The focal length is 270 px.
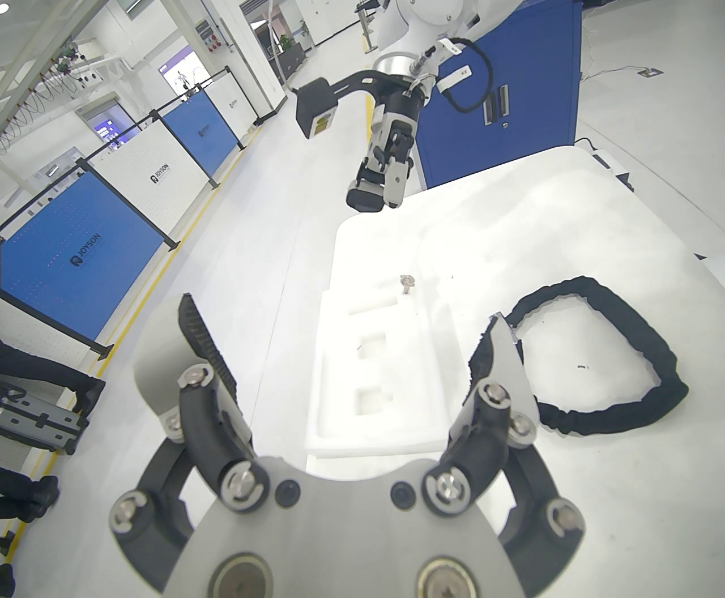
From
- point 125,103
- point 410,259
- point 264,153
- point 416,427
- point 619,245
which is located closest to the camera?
point 416,427

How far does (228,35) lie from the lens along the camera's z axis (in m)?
4.47

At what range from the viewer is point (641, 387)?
287 mm

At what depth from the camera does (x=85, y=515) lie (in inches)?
54.39

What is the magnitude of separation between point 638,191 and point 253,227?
8.777 ft

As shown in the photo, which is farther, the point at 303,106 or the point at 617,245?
the point at 617,245

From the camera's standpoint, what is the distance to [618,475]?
0.828 feet

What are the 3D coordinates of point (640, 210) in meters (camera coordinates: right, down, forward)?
(0.494, -0.157, 0.417)

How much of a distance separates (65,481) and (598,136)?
4008 millimetres

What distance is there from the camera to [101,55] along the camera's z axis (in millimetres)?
4221

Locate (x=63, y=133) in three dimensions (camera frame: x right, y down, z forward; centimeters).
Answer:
(-469.8, -282.8, 402.2)

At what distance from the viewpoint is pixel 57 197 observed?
217.1 cm

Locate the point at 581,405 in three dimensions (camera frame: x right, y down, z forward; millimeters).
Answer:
(278, 121, 305)

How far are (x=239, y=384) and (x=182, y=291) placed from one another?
141.8 centimetres

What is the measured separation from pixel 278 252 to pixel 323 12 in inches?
236.32

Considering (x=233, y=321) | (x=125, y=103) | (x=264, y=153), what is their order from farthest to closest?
1. (x=125, y=103)
2. (x=264, y=153)
3. (x=233, y=321)

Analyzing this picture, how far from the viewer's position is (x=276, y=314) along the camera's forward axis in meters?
1.68

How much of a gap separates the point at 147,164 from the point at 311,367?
3.39 metres

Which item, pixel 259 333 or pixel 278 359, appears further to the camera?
pixel 259 333

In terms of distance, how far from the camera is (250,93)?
17.003 ft

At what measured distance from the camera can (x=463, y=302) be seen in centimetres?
46.2

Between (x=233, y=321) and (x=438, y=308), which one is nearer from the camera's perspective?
(x=438, y=308)

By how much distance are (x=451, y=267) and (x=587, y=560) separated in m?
0.43
